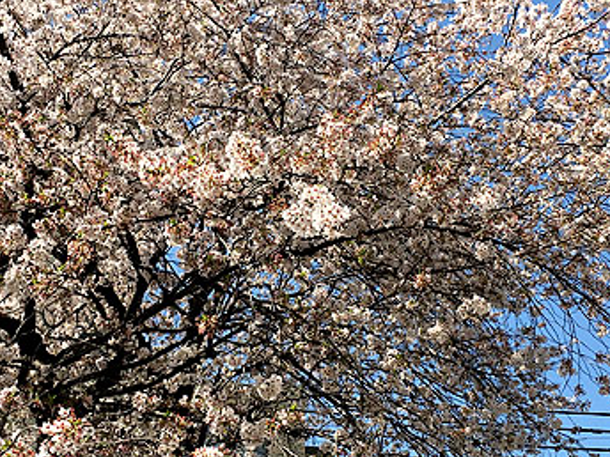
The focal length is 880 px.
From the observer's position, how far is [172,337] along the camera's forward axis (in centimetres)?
864

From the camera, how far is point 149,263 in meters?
8.15

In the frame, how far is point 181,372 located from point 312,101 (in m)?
2.74

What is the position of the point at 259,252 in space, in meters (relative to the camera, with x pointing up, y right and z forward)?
(-0.18, -0.34, 6.65)

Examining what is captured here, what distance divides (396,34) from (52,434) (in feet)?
16.2

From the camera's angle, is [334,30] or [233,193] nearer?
[233,193]

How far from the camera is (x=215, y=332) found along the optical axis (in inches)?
296

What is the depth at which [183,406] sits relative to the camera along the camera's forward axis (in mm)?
7675

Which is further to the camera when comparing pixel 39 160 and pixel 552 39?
pixel 552 39

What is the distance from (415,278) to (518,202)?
57.0 inches

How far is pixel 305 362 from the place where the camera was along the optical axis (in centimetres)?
779

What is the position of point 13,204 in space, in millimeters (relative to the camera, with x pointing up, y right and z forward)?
(182, -2217, 6630)

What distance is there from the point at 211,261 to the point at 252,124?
4.56ft

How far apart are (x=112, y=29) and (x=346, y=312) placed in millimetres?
3541

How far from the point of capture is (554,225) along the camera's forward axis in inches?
303

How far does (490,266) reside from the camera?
303 inches

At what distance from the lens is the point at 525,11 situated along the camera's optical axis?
9.26m

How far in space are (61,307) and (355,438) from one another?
3.11 m

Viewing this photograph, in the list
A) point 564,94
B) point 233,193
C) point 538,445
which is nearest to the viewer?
point 233,193

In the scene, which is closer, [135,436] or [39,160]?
[39,160]

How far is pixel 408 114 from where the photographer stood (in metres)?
7.94

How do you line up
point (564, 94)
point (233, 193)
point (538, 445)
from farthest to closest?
point (564, 94) → point (538, 445) → point (233, 193)

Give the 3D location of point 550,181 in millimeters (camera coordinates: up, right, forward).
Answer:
(438, 2296, 8336)
